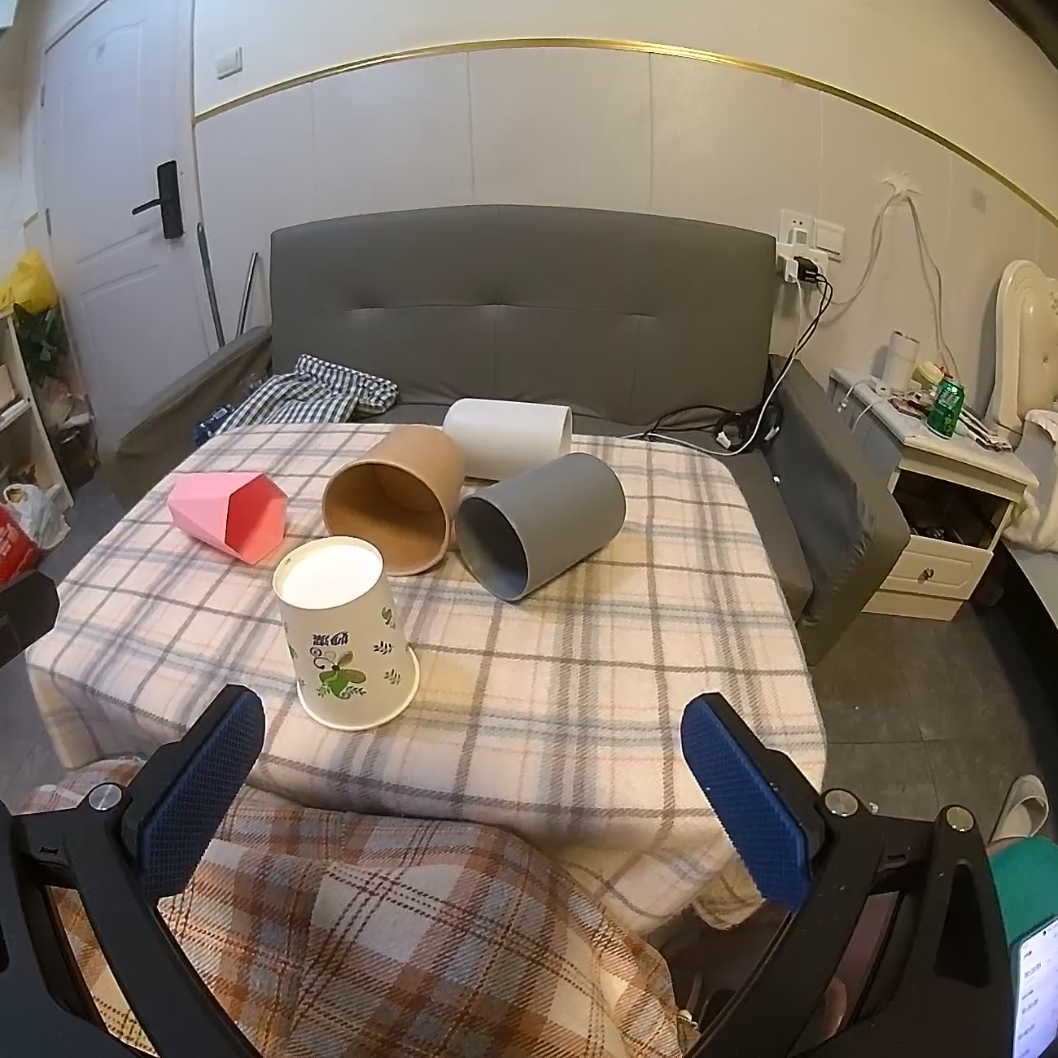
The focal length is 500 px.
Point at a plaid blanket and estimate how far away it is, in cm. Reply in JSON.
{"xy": [540, 725], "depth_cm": 24.7}
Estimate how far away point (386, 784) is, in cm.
22.0
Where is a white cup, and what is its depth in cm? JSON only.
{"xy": [355, 666], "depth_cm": 22.5}
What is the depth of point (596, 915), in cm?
18.4
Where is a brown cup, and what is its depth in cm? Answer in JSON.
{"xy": [395, 497], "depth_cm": 40.0}
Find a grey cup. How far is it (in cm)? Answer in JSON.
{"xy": [522, 531], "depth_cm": 28.1}
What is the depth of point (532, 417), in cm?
39.0
